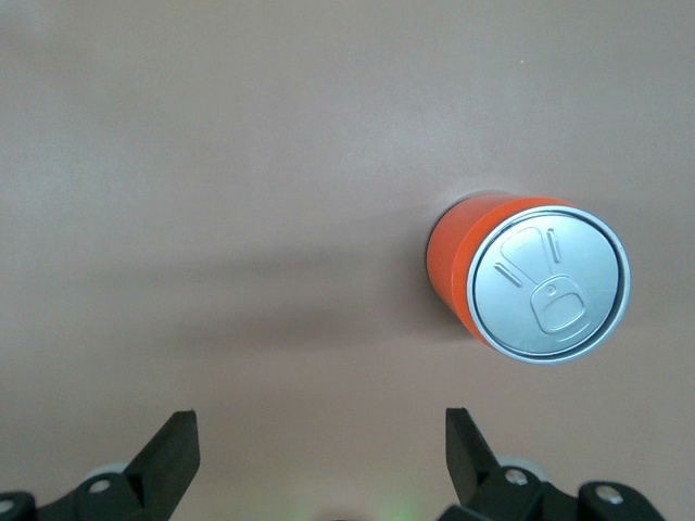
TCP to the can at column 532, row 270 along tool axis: 0.260 m.
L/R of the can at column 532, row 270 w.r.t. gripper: Right.
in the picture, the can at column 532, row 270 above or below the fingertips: Above.
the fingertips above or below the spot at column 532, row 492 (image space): Above.
